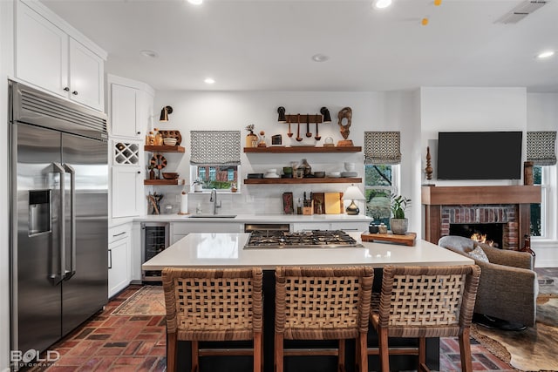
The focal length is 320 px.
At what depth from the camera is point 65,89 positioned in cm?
272

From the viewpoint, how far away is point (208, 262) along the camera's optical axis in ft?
6.09

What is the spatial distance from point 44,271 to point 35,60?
157 centimetres

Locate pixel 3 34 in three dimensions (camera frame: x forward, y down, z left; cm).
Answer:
(210, -100, 181)

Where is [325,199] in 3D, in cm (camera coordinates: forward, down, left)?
(480, 21, -70)

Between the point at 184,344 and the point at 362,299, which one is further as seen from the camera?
the point at 184,344

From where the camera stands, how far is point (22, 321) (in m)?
2.19

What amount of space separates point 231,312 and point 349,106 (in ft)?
13.0

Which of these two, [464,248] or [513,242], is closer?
[464,248]

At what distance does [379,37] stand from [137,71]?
9.27ft

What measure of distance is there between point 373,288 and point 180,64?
3.10m

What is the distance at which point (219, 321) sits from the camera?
5.50 feet

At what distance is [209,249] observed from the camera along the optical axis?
2.21 meters

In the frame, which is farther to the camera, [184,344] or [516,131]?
[516,131]

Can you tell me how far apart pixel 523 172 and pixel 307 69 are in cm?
356

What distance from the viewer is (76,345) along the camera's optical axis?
262cm

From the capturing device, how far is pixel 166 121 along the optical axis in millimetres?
4715

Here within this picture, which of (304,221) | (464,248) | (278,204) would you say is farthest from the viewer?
(278,204)

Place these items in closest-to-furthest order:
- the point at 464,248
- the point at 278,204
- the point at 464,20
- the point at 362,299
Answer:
the point at 362,299
the point at 464,20
the point at 464,248
the point at 278,204

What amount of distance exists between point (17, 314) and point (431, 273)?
103 inches

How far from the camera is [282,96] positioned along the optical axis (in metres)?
4.84

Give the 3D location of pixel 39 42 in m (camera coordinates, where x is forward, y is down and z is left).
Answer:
(2.43, -1.09, 1.82)

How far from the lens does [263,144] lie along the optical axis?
4.67 m
